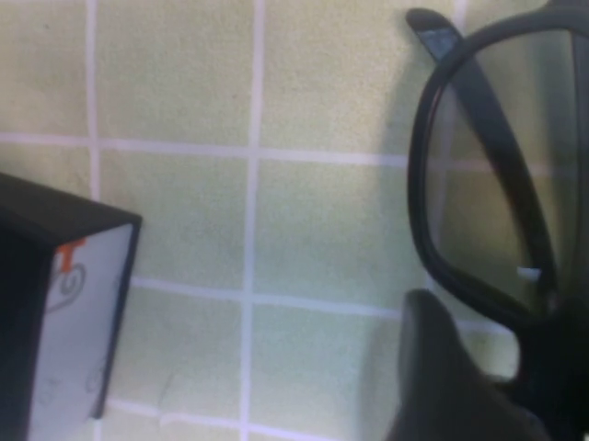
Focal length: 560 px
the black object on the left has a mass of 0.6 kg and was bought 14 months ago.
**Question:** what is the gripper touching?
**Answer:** a pair of glasses

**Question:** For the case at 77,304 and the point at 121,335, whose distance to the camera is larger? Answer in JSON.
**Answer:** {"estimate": "point at 121,335"}

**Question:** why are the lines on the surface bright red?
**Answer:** they aren't red, they're a pale whitish lilac

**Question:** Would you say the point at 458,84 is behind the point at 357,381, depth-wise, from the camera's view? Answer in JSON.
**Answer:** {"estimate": false}

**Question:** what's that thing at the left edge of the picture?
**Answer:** it's a black box-like object with a pale side that has an orange mark on it.

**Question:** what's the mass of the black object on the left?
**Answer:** 0.6 kg

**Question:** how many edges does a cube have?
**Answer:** 12 edges

